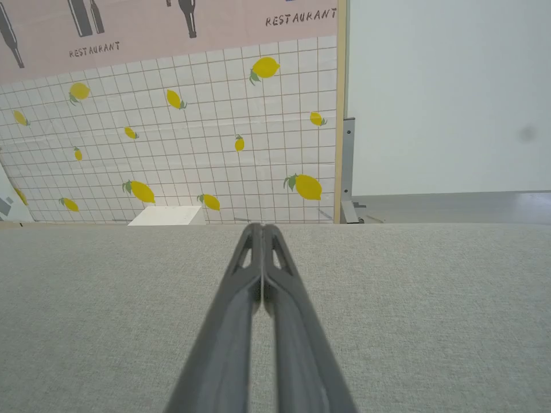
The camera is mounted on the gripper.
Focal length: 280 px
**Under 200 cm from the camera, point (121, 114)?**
yes

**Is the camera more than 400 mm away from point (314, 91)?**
yes

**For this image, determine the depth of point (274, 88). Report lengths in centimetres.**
77.8 cm

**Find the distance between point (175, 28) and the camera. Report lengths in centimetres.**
73.0 cm

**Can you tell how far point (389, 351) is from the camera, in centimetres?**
22.4 cm

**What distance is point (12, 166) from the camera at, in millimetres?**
1002 mm

